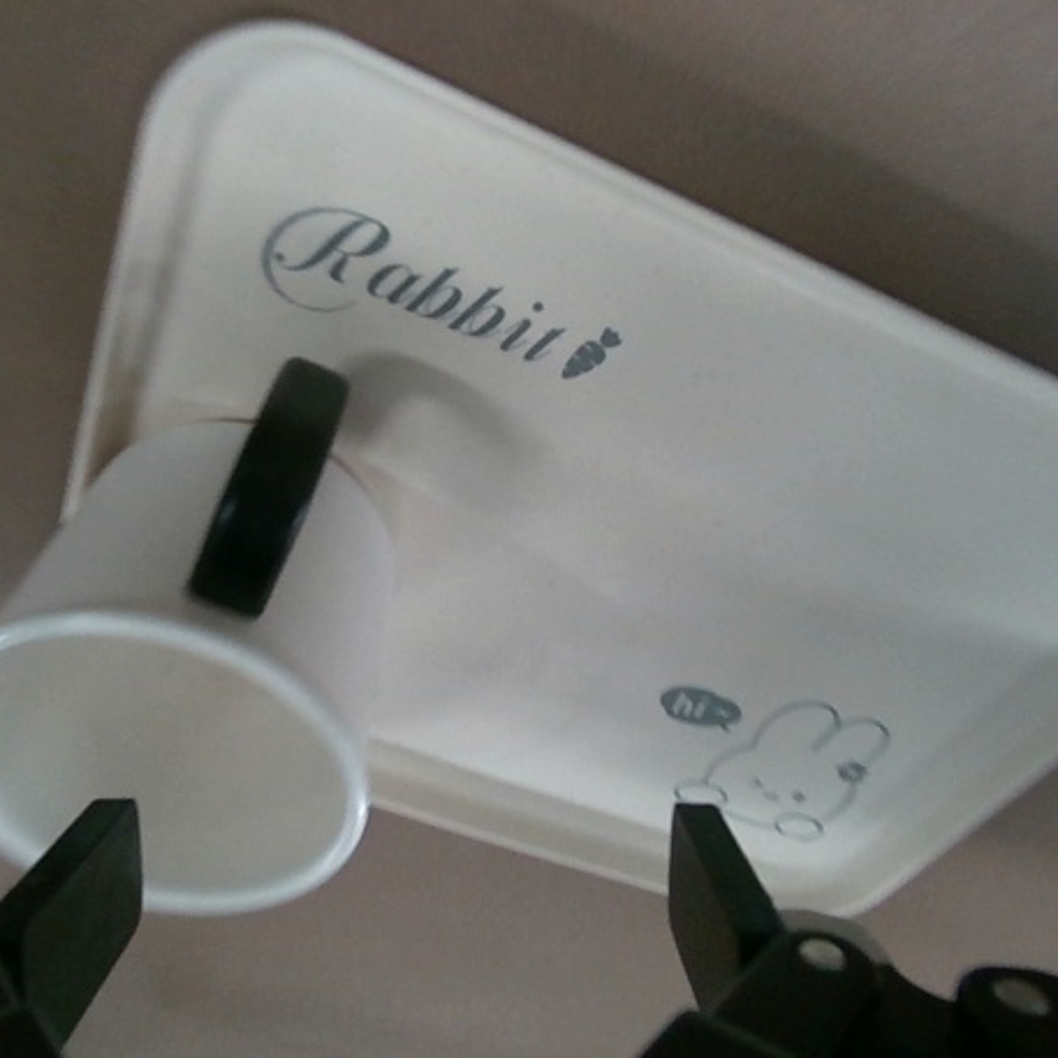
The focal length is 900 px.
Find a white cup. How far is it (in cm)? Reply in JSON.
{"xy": [49, 704], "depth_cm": 21.3}
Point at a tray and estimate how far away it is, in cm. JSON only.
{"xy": [760, 547], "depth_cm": 25.3}
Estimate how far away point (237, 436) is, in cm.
23.1
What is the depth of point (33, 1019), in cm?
8.6
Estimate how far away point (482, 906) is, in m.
0.362
